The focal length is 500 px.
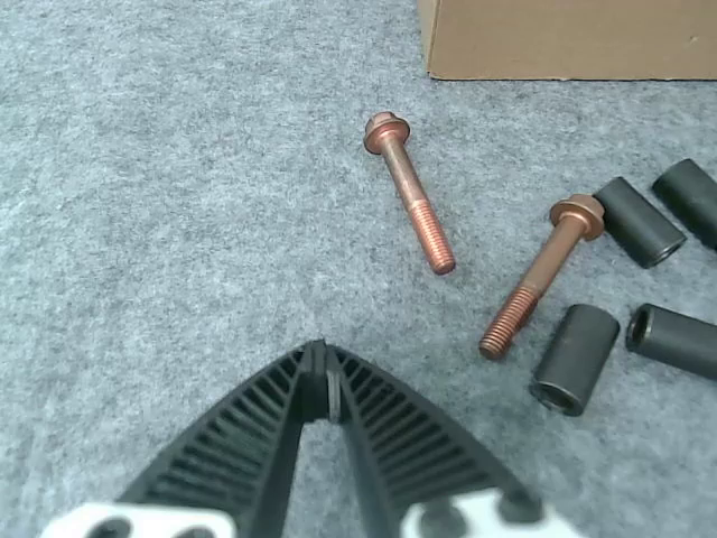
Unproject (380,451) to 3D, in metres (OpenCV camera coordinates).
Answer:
(0.004, 0.032, 0.089)

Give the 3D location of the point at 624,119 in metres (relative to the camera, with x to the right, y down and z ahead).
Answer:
(0.126, -0.071, 0.239)

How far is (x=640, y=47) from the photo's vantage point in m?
0.24

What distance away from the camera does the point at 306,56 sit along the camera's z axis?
259 mm

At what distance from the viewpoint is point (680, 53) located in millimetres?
238

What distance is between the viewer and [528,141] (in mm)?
231

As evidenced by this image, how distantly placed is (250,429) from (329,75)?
0.20 meters

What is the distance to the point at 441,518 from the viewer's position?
7.3 centimetres

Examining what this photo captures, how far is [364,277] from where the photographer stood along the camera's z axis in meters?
0.19

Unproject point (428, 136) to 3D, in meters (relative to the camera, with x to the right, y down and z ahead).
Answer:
(0.033, -0.061, 0.232)

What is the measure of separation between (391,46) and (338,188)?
98 mm

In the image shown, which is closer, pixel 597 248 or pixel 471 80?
pixel 597 248

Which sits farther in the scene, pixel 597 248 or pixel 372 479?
pixel 597 248

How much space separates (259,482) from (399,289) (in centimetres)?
11.9

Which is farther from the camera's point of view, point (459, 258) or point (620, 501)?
point (459, 258)

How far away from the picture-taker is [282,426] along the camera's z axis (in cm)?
9.5

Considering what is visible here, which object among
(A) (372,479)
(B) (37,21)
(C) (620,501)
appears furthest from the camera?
(B) (37,21)

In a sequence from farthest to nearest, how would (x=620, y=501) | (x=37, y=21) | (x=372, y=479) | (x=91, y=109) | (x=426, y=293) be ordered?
(x=37, y=21) → (x=91, y=109) → (x=426, y=293) → (x=620, y=501) → (x=372, y=479)

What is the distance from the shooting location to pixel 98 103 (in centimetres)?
23.9

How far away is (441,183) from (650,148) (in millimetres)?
98

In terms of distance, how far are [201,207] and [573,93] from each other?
184 millimetres

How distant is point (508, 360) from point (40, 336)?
0.17 metres

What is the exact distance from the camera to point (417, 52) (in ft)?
0.86
